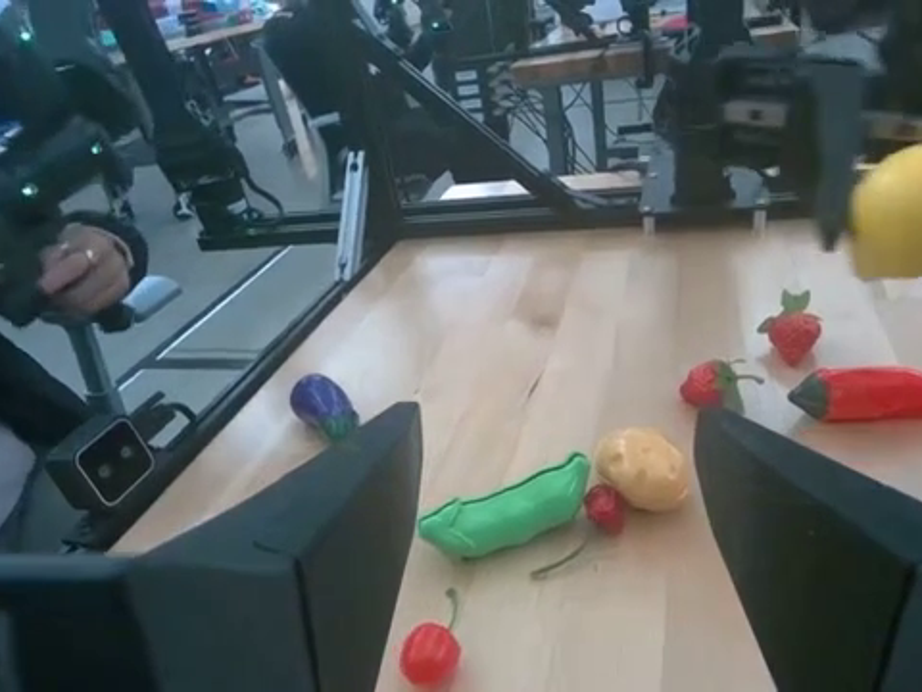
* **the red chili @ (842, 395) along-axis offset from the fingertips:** 22.5 cm
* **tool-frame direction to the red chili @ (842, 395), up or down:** down
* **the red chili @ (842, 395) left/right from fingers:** right 18.5 cm
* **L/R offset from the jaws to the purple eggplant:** left 13.4 cm
